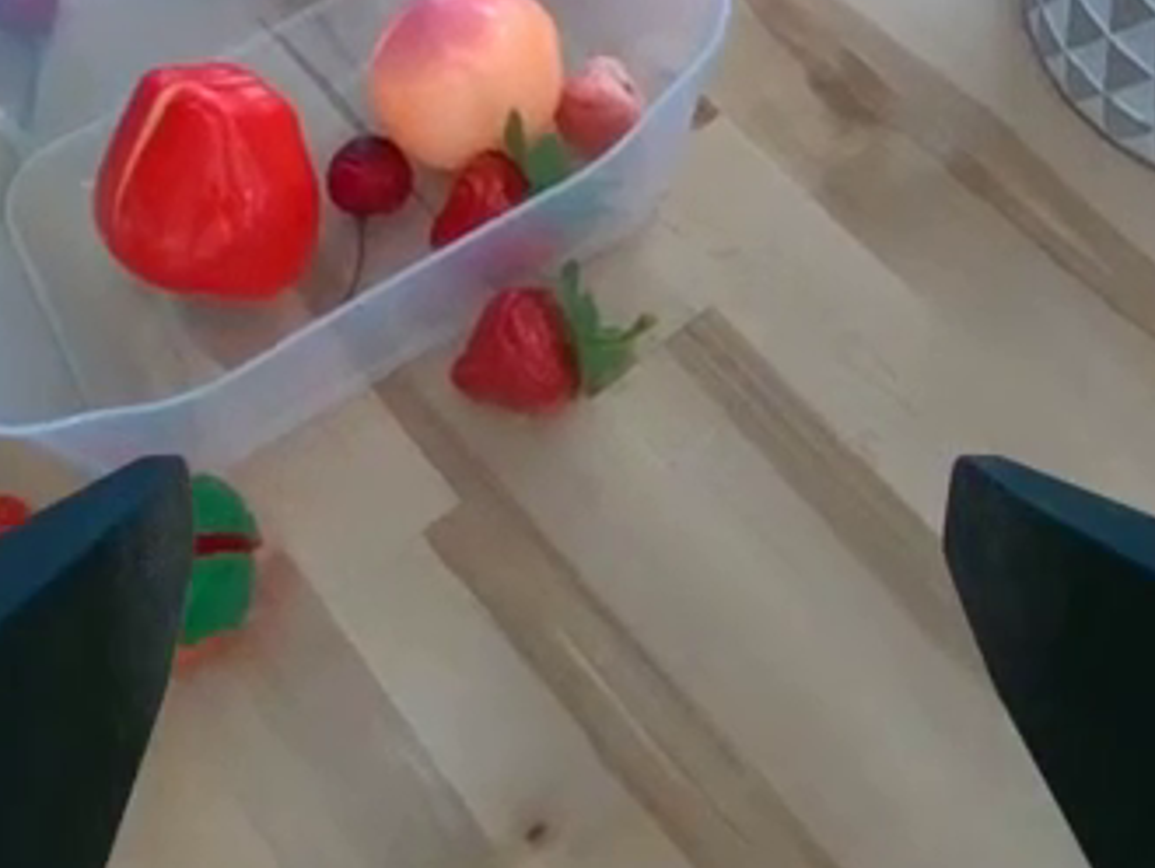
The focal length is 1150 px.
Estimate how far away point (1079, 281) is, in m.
0.311
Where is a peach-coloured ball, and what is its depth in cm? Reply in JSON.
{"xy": [467, 68], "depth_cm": 30.2}
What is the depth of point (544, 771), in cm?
27.1
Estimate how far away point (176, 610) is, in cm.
10.1
